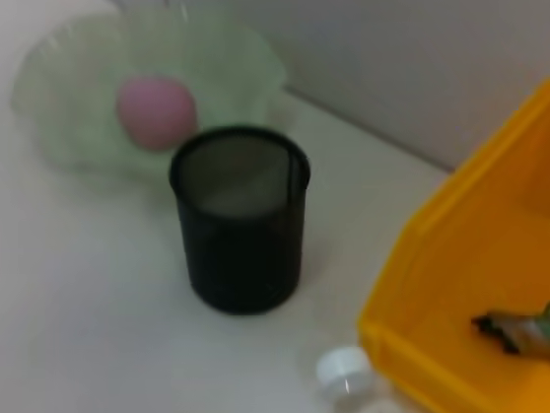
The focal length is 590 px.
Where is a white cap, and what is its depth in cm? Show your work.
Pixel: (342, 362)
Opposite edges: (317, 372), (367, 355)
Span in the image = √((367 - 317)² + (372 - 355)²) = 53 px
Physical span ≈ 3.3 cm
Depth = focal length · physical span / span in the image = 590 · 3.3 / 53 = 36.7 cm
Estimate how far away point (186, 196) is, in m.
0.342
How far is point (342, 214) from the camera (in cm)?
47.2
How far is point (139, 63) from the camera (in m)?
0.556
